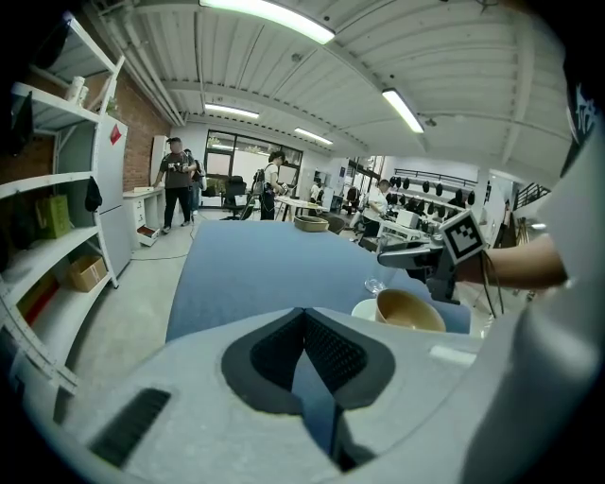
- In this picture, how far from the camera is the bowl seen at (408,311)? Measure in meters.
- Approximately 0.20 m.
